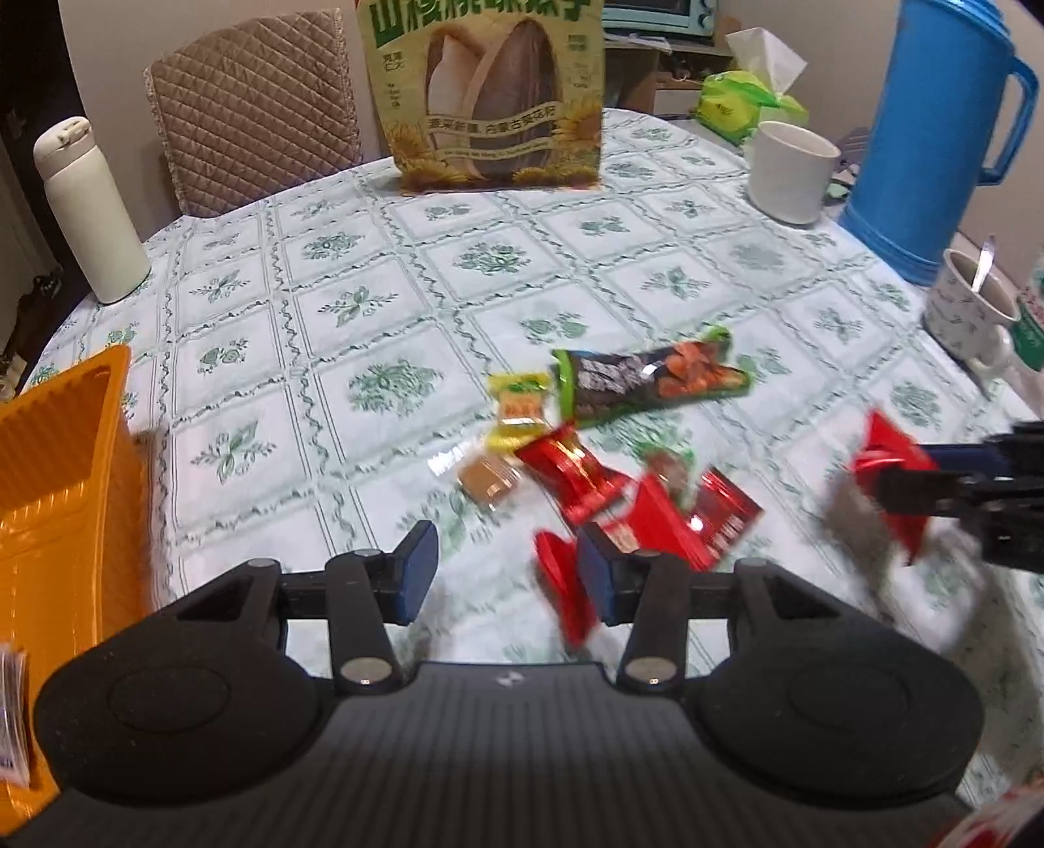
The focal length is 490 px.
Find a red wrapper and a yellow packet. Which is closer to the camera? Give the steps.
Red wrapper: pixel (585, 487), depth ≈ 20.9 cm
Yellow packet: pixel (520, 396), depth ≈ 24.3 cm
Compare the depths: 20.9 < 24.3
Closer: red wrapper
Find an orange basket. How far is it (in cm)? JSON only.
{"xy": [99, 540], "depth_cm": 13.3}
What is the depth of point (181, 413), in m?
0.254
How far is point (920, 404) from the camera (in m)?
0.247
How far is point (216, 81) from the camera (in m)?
0.672
